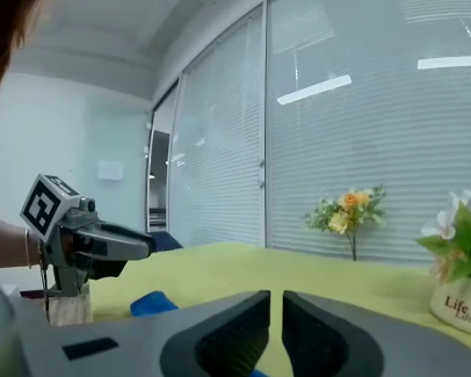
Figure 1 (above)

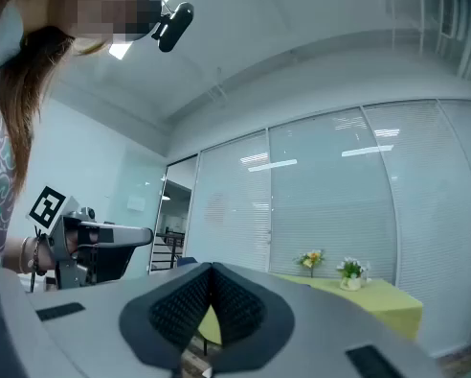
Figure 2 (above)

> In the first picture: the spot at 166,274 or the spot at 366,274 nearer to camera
The spot at 366,274 sits closer.
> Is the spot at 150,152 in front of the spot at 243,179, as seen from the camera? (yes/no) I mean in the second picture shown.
No.
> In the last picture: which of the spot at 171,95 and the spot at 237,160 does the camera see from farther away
That would be the spot at 171,95.
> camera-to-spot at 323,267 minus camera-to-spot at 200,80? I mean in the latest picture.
Around -103.1 centimeters, I think.
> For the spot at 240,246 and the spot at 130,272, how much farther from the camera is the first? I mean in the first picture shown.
It's 30.7 centimeters deeper.
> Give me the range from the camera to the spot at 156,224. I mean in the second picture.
It's 231.7 centimeters away.
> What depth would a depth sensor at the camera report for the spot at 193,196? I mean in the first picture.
I'd estimate 126.1 centimeters.
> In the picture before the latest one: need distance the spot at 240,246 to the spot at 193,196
Best guess: 63.3 centimeters.
